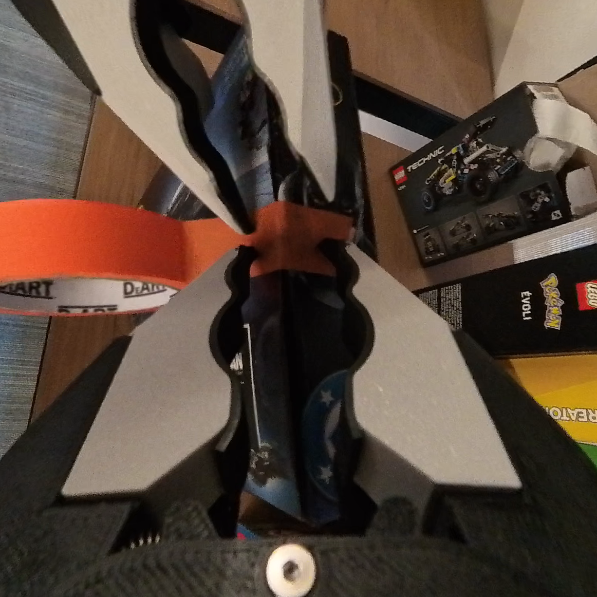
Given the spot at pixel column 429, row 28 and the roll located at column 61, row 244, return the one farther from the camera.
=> The spot at pixel column 429, row 28
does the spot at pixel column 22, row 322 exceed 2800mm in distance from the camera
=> No
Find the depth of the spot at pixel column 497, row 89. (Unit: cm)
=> Around 72.6cm
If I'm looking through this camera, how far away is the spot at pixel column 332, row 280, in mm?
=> Around 153mm
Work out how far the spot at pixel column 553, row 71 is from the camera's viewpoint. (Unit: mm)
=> Around 636mm
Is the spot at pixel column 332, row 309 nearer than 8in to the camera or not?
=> Yes
